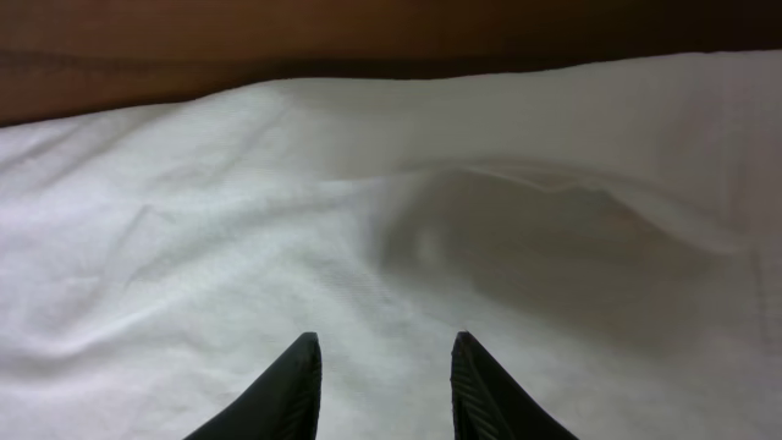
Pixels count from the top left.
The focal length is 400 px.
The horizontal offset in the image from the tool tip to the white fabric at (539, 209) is 4.2 centimeters right.
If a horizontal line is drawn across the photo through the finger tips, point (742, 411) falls below it.
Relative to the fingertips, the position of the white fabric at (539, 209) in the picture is higher.
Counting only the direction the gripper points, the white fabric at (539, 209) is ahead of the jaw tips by 3.0 centimeters.
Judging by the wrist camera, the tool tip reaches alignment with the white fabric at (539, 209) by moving up.
